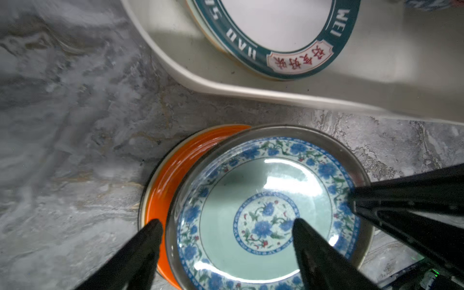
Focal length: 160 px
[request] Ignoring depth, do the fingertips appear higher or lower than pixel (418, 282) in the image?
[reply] higher
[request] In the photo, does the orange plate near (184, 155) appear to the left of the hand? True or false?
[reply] true
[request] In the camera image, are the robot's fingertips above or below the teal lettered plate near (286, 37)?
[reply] below
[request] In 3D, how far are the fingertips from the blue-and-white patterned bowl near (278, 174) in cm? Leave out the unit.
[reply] 5.4
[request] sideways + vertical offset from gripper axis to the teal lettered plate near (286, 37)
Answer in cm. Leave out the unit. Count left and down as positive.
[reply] (-6.1, -9.8)
